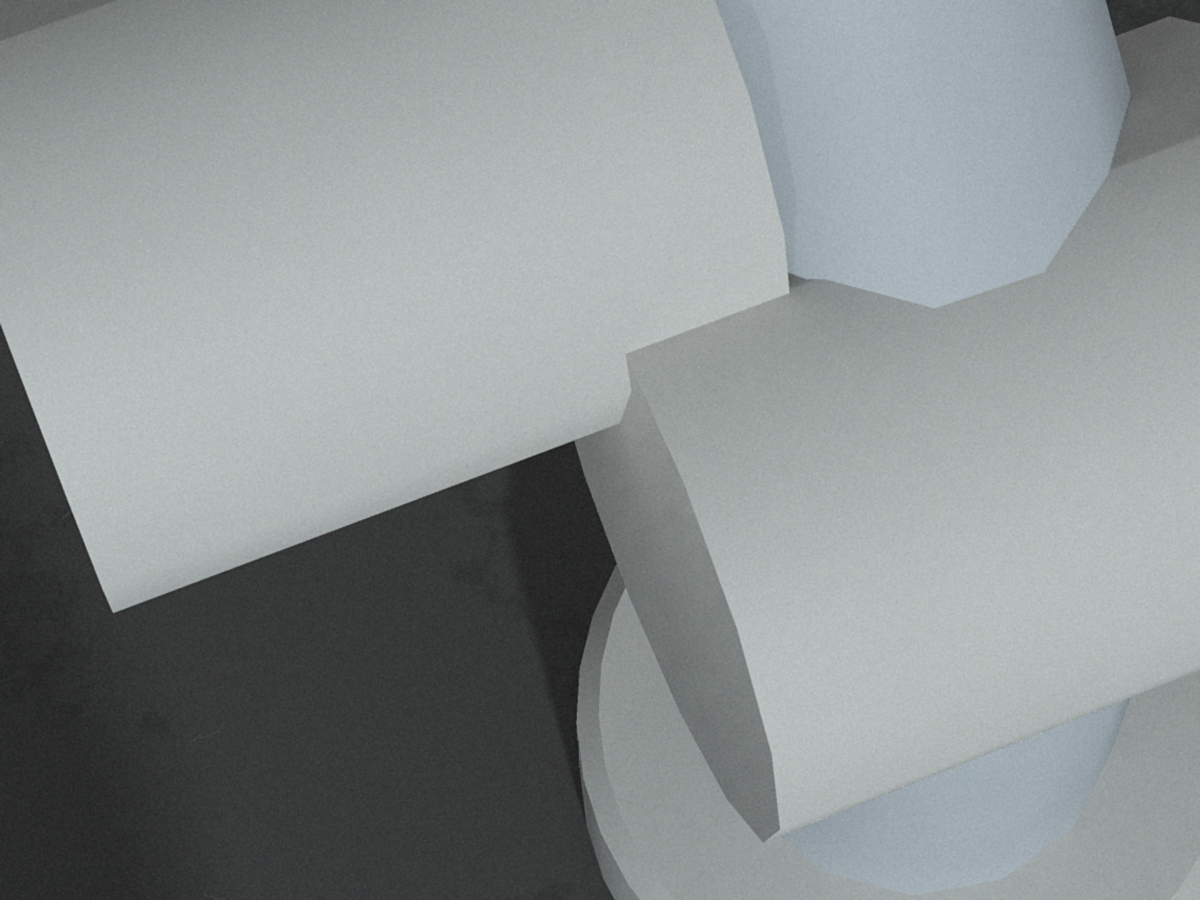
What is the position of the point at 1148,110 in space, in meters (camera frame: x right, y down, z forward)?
(0.076, -0.047, 0.475)

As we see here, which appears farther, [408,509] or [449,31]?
[408,509]

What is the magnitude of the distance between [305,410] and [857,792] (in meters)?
0.098

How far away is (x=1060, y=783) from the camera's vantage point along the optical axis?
0.562 metres

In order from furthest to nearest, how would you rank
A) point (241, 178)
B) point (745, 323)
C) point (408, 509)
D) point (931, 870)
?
point (408, 509) > point (931, 870) > point (745, 323) > point (241, 178)

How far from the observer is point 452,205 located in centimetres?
43.5

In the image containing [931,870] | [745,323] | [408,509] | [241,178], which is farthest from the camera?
[408,509]

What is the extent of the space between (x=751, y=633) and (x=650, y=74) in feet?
0.245

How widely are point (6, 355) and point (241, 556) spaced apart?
0.223 metres

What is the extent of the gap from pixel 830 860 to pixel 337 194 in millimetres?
201

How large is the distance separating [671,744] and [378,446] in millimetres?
168

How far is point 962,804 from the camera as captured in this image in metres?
0.551

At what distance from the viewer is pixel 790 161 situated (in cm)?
45.6

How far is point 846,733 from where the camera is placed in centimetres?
46.3

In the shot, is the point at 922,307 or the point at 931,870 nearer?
the point at 922,307

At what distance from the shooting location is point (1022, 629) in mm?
463

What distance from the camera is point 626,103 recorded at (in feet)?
1.437

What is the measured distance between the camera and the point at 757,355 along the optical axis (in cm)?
45.7

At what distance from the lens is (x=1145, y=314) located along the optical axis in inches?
18.05

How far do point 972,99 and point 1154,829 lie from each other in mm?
190

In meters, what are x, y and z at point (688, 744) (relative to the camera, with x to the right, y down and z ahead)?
(0.016, 0.052, 0.606)

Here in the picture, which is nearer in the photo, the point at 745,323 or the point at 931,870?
the point at 745,323

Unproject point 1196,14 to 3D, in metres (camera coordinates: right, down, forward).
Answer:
(0.123, -0.090, 0.706)
